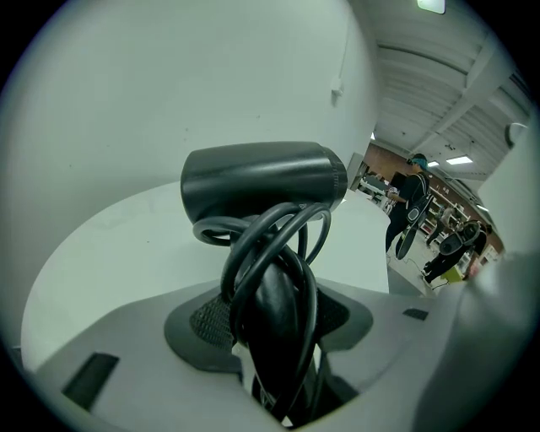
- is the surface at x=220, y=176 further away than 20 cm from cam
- No
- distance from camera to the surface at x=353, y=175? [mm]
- The surface at x=353, y=175 sits about 1393 mm away.
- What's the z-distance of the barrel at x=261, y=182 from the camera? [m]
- Looks like 0.085 m.
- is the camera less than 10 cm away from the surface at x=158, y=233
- No
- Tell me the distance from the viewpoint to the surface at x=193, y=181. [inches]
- 3.2 in or so.
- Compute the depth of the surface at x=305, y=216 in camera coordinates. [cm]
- It's about 8.1 cm away.
